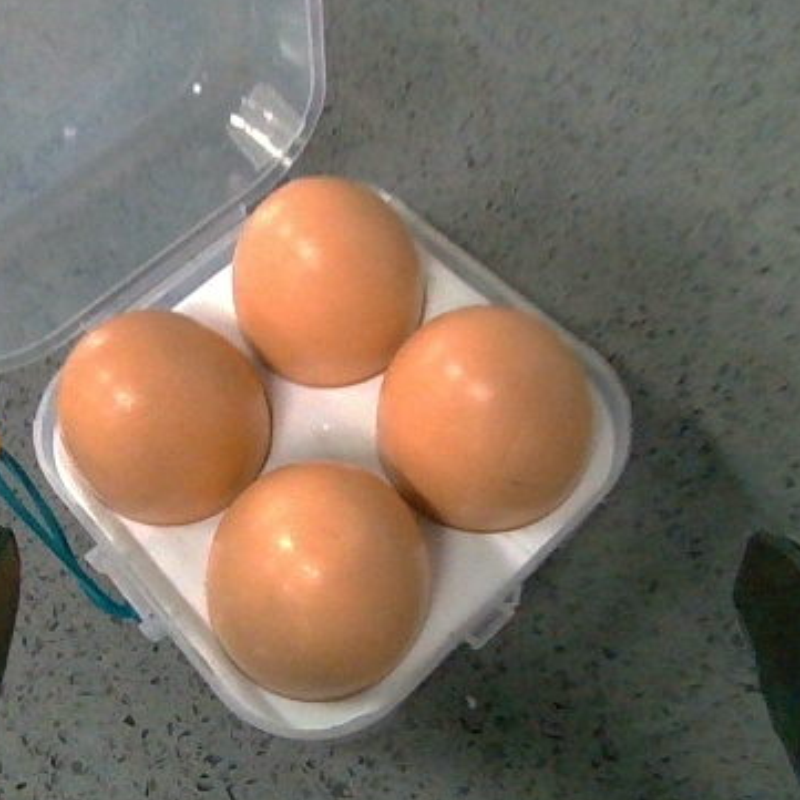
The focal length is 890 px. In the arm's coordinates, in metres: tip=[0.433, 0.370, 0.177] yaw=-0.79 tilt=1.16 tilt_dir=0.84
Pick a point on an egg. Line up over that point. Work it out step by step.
Egg: at (318, 568)
Spot straight below the gripper: (385, 716)
Gap right in the picture ≈ -0.009 m
Gap up in the picture ≈ 0.018 m
Picture right, in the arm's axes = (cos(yaw), sin(yaw)) = (cos(-0.79), sin(-0.79)) = (0.704, -0.710)
Picture up, in the arm's axes = (-sin(yaw), cos(yaw)) = (0.710, 0.704)
Move = gap right × picture right + gap up × picture up = -0.009 × (0.704, -0.710) + 0.018 × (0.710, 0.704) = (0.006, 0.019) m
Target = tip + move = (0.433, 0.370) + (0.006, 0.019) = (0.439, 0.389) m
Distance to move = √(0.006² + 0.019²) = 0.01992 m
Lined up to begin with (within 0.02 m)? 0.01992 < 0.02, so yes
